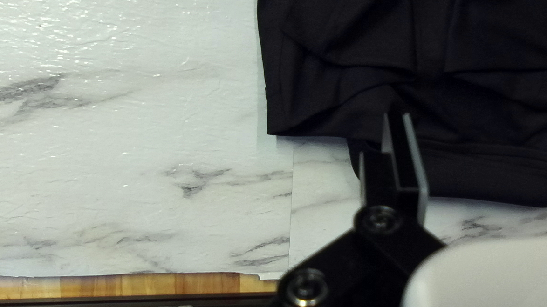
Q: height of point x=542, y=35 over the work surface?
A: Its height is 23 millimeters.
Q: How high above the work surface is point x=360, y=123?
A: Its height is 38 millimeters.
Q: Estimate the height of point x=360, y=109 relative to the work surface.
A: It's 36 millimeters up.
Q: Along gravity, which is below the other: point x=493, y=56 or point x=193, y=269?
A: Point x=193, y=269 is lower.
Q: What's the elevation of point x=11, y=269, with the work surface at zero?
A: It's 0 millimeters up.
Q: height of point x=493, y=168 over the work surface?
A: Its height is 28 millimeters.
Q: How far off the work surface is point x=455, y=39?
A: Its height is 21 millimeters.
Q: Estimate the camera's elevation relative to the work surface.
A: The camera is at 378 millimeters.
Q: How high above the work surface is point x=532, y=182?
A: Its height is 35 millimeters.
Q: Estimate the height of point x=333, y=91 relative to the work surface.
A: Its height is 21 millimeters.
